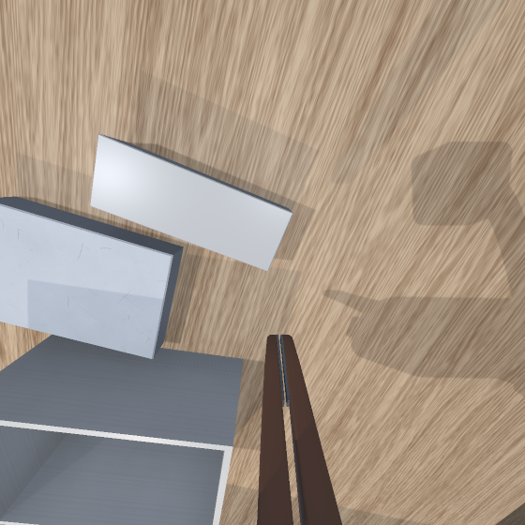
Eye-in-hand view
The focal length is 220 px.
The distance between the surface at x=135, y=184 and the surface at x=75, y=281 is 3 inches.
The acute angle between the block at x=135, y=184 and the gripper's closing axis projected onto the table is 21°.
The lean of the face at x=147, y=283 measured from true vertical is 90°.
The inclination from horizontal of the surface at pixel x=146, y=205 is 0°.
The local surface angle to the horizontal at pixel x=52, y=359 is 90°.
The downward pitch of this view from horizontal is 70°.
